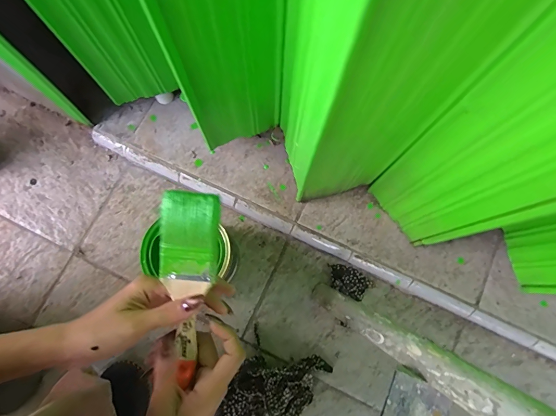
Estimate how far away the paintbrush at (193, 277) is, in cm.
30.2
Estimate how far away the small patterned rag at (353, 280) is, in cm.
54.2
